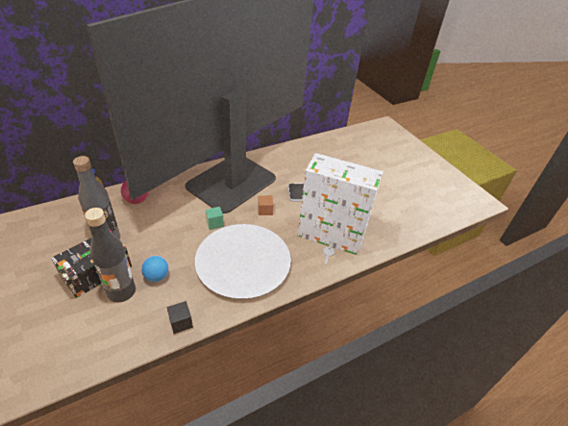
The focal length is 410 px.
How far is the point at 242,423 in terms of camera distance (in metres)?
0.448

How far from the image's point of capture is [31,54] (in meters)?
1.036

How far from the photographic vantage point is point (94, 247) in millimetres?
759

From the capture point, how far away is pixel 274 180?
1.177m

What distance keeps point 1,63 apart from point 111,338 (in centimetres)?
74.8

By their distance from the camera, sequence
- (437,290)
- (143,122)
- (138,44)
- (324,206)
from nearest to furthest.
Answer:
1. (138,44)
2. (143,122)
3. (324,206)
4. (437,290)

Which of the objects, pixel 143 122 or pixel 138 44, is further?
pixel 143 122

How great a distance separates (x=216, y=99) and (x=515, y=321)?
31.66 inches

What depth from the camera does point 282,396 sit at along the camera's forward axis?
45.4cm

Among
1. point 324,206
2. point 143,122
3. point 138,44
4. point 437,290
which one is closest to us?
point 138,44

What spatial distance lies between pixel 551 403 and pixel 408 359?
1383mm

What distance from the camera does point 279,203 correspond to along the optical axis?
3.668 ft

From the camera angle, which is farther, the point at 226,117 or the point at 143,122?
the point at 226,117

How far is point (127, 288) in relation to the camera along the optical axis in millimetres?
850

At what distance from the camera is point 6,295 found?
2.817 ft

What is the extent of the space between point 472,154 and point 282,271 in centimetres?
145.3

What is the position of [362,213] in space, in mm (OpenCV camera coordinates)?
(175, 2, 909)

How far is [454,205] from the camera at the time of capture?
1.159m

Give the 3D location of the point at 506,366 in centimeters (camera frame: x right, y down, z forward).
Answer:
(67.5, 46.7, 124.9)

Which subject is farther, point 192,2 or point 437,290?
point 437,290

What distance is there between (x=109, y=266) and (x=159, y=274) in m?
0.118

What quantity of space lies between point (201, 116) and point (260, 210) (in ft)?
0.916

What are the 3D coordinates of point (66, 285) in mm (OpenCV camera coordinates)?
(-462, 153, 874)
